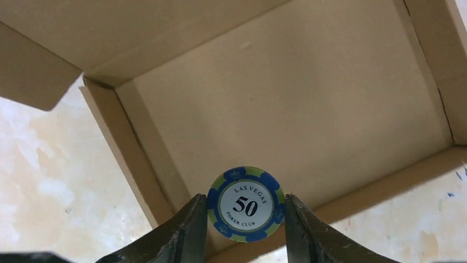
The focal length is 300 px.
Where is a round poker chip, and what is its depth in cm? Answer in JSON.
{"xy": [246, 195], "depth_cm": 14.8}
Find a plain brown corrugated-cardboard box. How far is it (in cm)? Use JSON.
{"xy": [320, 89], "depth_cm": 19.4}
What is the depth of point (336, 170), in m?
0.199
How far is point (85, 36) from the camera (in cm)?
13.1
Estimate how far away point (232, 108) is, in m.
0.196
